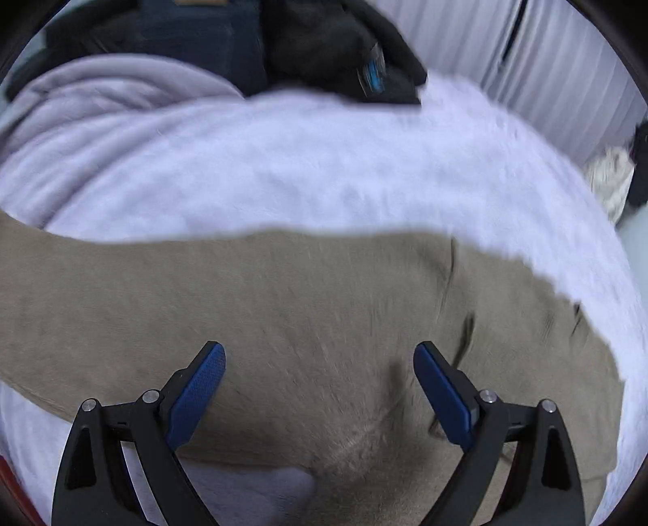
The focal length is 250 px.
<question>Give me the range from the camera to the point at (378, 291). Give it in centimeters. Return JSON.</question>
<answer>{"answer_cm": 15.6}</answer>
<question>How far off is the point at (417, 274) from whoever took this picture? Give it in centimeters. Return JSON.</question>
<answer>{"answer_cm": 16.5}</answer>
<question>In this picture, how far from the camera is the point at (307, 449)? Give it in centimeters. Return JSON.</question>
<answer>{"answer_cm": 9.9}</answer>
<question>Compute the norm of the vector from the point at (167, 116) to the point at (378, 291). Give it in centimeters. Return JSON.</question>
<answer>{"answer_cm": 33.5}</answer>
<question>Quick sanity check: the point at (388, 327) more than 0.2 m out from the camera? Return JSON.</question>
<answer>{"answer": false}</answer>
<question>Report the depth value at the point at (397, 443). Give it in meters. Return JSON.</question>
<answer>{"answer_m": 0.103}</answer>
